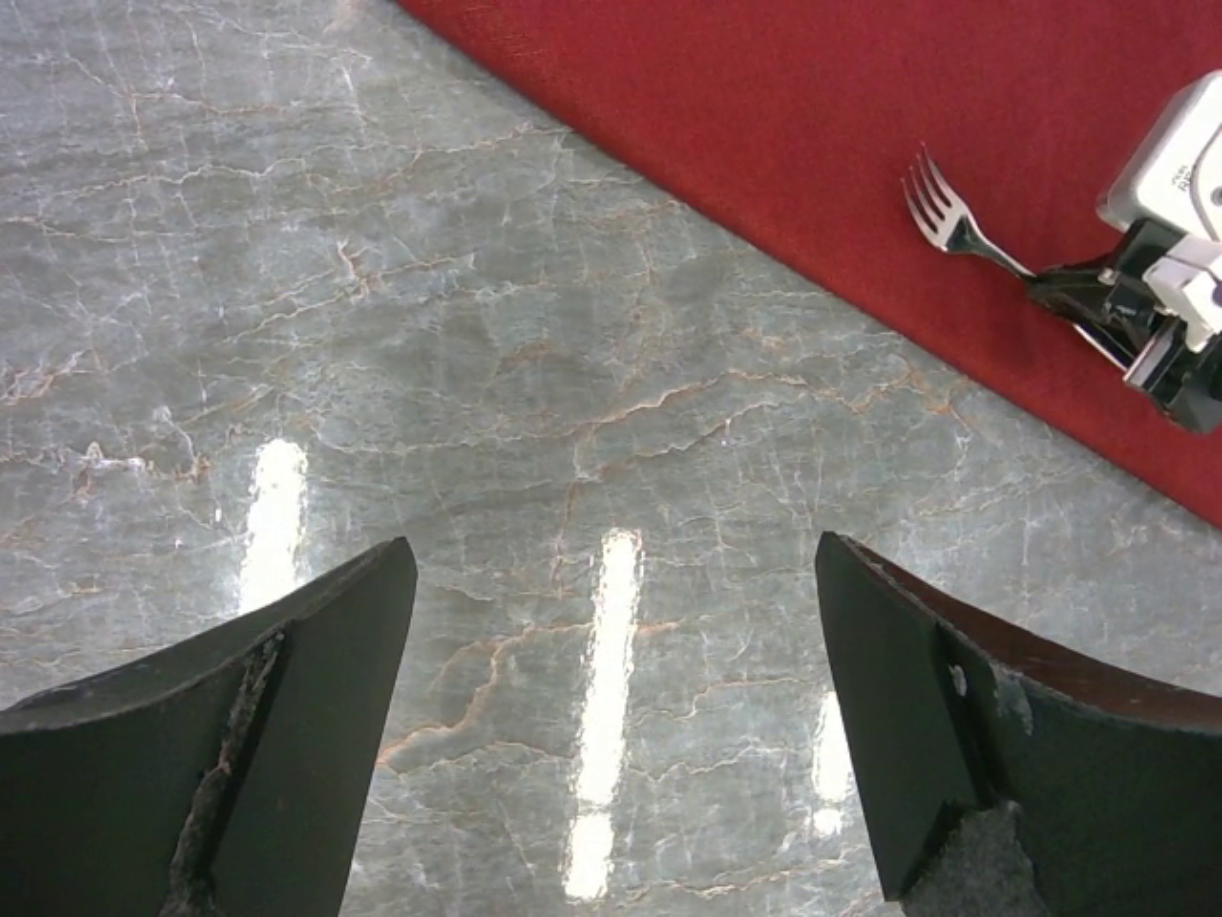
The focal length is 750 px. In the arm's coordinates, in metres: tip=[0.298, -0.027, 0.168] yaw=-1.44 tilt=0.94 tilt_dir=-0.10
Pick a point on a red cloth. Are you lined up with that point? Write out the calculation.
Red cloth: pixel (778, 113)
Where the gripper would land if it went straight down: (501, 517)
Offset right in the picture: about 0.120 m
Offset up in the picture: about 0.178 m
Picture right, in the arm's axes = (cos(yaw), sin(yaw)) = (cos(-1.44), sin(-1.44)) = (0.130, -0.991)
Picture up, in the arm's axes = (-sin(yaw), cos(yaw)) = (0.991, 0.130)
Move = offset right * picture right + offset up * picture up = 0.120 * (0.130, -0.991) + 0.178 * (0.991, 0.130) = (0.192, -0.096) m
Target = tip + move = (0.298, -0.027) + (0.192, -0.096) = (0.490, -0.123) m
Length of the move = sqrt(0.192^2 + (-0.096)^2) = 0.215 m
Lined up (within 0.02 m)? 0.215 >= 0.02, so no
